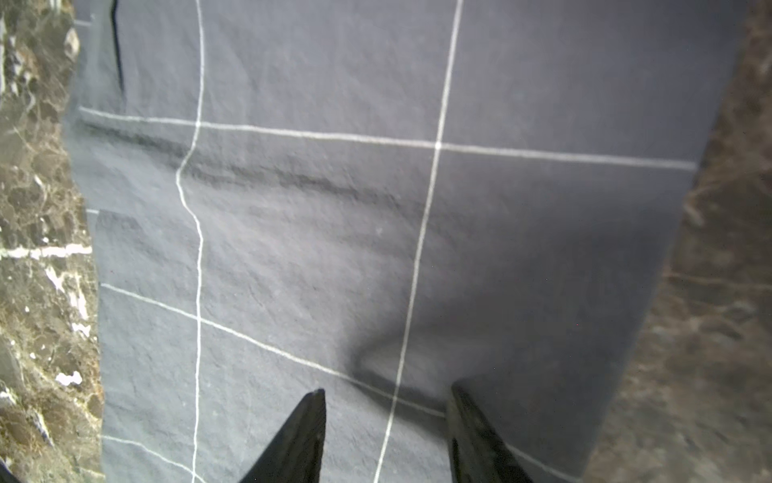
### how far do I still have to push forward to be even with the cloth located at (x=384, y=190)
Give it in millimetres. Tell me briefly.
30 millimeters from the fingertips.

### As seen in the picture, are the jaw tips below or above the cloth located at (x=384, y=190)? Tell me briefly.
In the picture, the jaw tips are below the cloth located at (x=384, y=190).

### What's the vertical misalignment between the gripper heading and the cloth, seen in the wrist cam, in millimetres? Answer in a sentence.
Moving 62 millimeters up aligns it.

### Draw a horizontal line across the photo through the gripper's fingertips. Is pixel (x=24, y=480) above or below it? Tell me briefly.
Pixel (x=24, y=480) appears below the gripper's fingertips in the photo.

